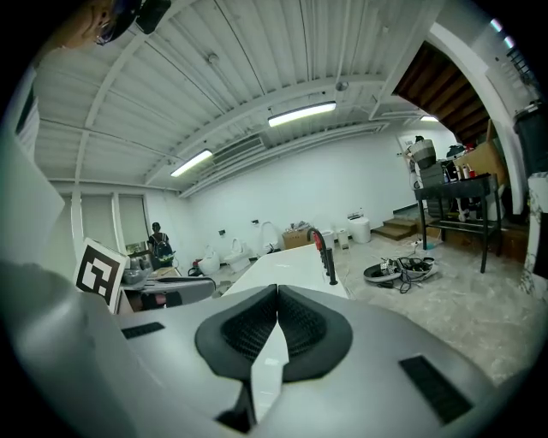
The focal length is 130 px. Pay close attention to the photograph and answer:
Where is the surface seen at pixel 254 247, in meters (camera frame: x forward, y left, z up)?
(4.948, 0.794, -1.295)

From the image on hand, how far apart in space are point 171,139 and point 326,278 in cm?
445.4

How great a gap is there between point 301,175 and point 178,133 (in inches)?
159.14

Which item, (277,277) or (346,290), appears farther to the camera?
(346,290)

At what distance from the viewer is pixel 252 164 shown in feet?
15.554

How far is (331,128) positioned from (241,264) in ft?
19.487

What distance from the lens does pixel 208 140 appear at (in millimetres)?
3268

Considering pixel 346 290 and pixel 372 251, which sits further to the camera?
pixel 372 251

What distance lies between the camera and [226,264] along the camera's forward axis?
16.889 ft

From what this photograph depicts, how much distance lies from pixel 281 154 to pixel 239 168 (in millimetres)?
1626

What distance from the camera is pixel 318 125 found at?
3846mm

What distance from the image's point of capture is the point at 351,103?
281.4 cm

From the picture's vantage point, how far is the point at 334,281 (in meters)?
0.917

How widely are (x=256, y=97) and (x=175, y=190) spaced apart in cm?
488.1

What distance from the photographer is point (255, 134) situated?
3698 mm

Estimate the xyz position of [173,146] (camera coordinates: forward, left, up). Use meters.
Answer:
(2.924, 2.940, 1.970)

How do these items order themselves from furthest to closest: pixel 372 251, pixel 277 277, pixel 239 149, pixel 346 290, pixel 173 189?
1. pixel 173 189
2. pixel 239 149
3. pixel 372 251
4. pixel 346 290
5. pixel 277 277

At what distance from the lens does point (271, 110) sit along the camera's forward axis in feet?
9.410

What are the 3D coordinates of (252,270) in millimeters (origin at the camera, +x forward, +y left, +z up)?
(1786, 333, -820)

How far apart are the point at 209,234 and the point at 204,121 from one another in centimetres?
441.4

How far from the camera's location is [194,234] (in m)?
5.450

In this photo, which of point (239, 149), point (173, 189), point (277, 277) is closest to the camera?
point (277, 277)
